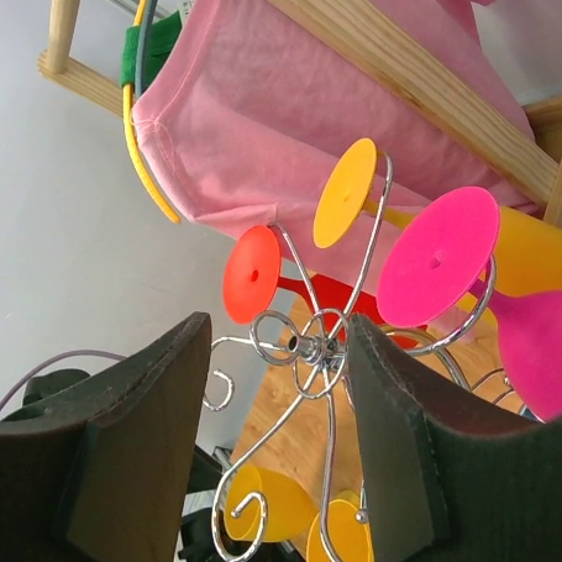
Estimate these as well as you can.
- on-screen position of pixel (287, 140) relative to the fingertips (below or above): Above.
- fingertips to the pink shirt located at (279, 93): 293 millimeters.
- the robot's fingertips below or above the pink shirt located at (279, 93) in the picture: Below.
